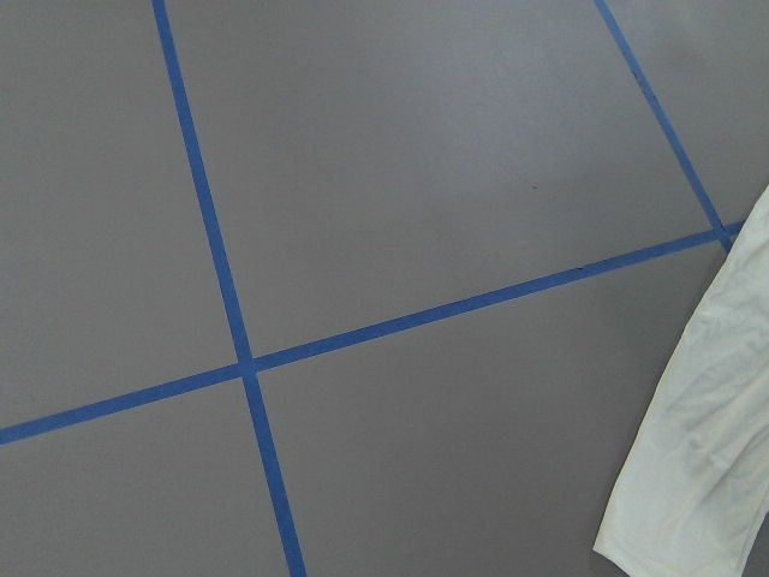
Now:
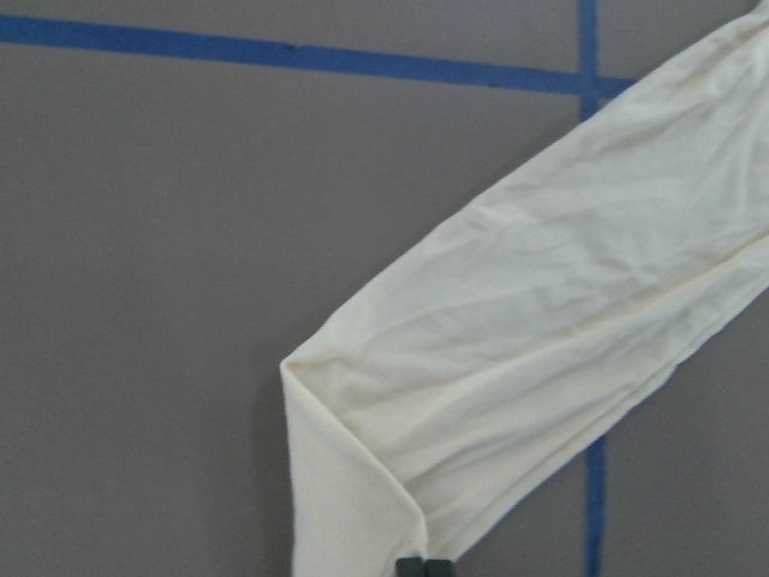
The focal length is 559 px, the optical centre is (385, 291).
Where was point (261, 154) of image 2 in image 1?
[593, 322]
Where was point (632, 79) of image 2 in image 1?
[742, 220]
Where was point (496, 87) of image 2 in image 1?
[679, 250]
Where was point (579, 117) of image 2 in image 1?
[725, 249]
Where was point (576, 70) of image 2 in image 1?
[711, 227]
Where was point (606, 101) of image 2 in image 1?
[734, 237]
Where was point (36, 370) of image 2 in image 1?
[546, 454]
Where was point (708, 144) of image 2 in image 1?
out of view
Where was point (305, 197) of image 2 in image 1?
[620, 335]
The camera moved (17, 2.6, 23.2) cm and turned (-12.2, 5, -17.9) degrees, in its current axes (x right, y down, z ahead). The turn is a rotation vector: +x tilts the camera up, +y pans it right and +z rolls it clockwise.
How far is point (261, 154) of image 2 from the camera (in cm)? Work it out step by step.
Same point in image 1: (593, 322)
Lens distortion: small
Without the rotation = (593, 322) rotated by (12.2, -5, 17.9) degrees = (539, 259)
Parallax in x = 539 - 261 = 278 px
Pixels from centre = 539 - 385 = 154 px
Depth = (focal length * move right - pixels from centre * move ahead) / parallax = (559 * 17 - 154 * 23.2) / 278 = (9503 - 3572.8) / 278 = 5930.2 / 278 = 21.3 cm
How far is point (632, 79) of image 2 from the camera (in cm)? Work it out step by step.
Same point in image 1: (742, 220)
Lens distortion: small
Without the rotation = (742, 220) rotated by (12.2, -5, 17.9) degrees = (709, 209)
Parallax in y = 209 - 79 = 130 px
Pixels from centre = 209 - 291 = -82 px
Depth = (focal length * move down - pixels from centre * move ahead) / parallax = (559 * 2.6 - (-82) * 23.2) / 130 = (1453.4 - (-1902.4)) / 130 = 3355.8 / 130 = 25.8 cm
